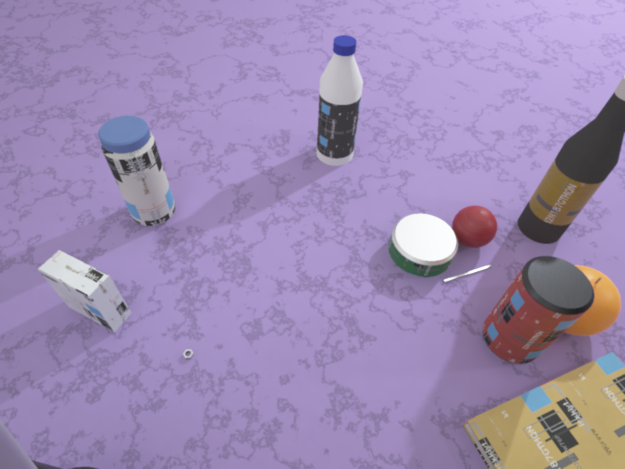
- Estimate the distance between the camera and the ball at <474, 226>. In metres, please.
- 0.545 m or so.
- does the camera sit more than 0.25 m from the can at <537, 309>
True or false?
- True.
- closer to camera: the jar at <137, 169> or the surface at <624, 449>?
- Pretty sure it's the surface at <624, 449>.
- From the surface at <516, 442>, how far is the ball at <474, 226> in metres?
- I get 0.249 m.
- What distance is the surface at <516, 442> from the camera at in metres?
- Maybe 0.416 m.
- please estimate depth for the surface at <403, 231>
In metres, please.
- Close to 0.553 m.
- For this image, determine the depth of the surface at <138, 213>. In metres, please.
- Its depth is about 0.566 m.
